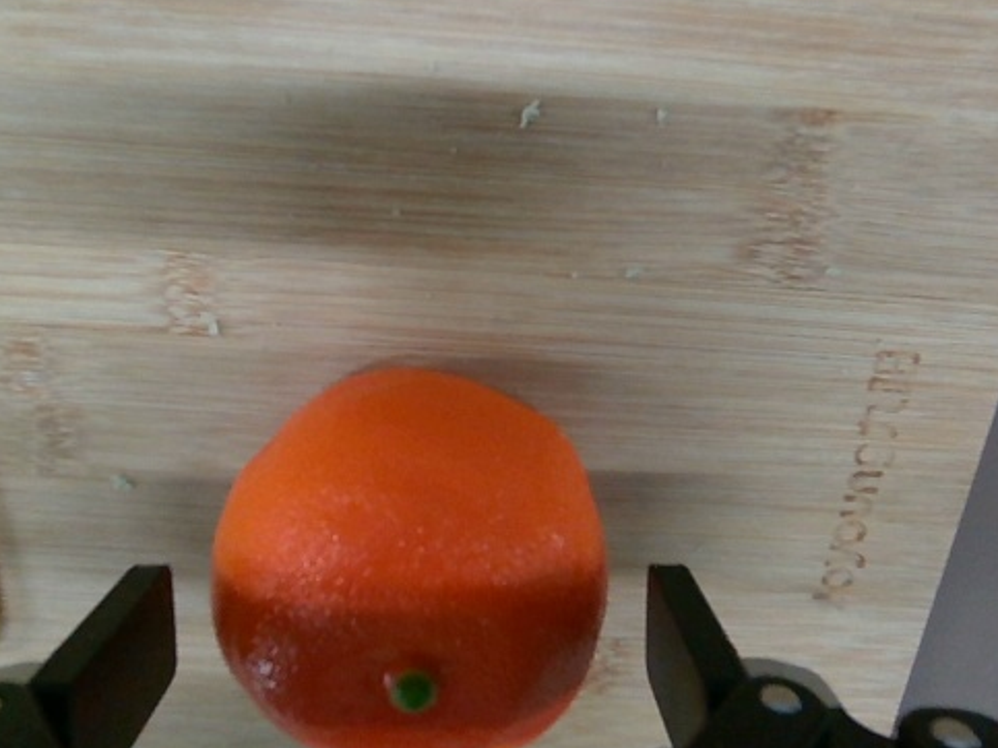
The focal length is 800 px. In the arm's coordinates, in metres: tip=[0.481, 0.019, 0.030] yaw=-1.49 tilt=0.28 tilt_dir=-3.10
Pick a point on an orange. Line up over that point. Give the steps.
Orange: at (410, 561)
Spot straight below the gripper: (412, 582)
Error right in the picture ≈ 0.002 m
Error up in the picture ≈ 0.029 m
Picture right, in the arm's axes = (cos(yaw), sin(yaw)) = (cos(-1.49), sin(-1.49)) = (0.081, -0.997)
Picture up, in the arm's axes = (-sin(yaw), cos(yaw)) = (0.997, 0.081)
Move = error right × picture right + error up × picture up = 0.002 × (0.081, -0.997) + 0.029 × (0.997, 0.081) = (0.029, 0.000) m
Goal = tip + move = (0.481, 0.019) + (0.029, 0.000) = (0.510, 0.019) m
Distance to move = √(0.029² + 0.000²) = 0.029 m
Lined up already (within 0.02 m)? 0.029 ≥ 0.02, so no
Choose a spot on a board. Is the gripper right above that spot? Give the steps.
Board: at (622, 189)
Spot straight below the gripper: (412, 582)
Error right in the picture ≈ 0.043 m
Error up in the picture ≈ 0.076 m
Picture right, in the arm's axes = (cos(yaw), sin(yaw)) = (cos(-1.49), sin(-1.49)) = (0.081, -0.997)
Picture up, in the arm's axes = (-sin(yaw), cos(yaw)) = (0.997, 0.081)
Move = error right × picture right + error up × picture up = 0.043 × (0.081, -0.997) + 0.076 × (0.997, 0.081) = (0.079, -0.037) m
Goal = tip + move = (0.481, 0.019) + (0.079, -0.037) = (0.560, -0.018) m
Distance to move = √(0.079² + (-0.037)²) = 0.087 m
Lined up (within 0.02 m)? 0.087 ≥ 0.02, so no
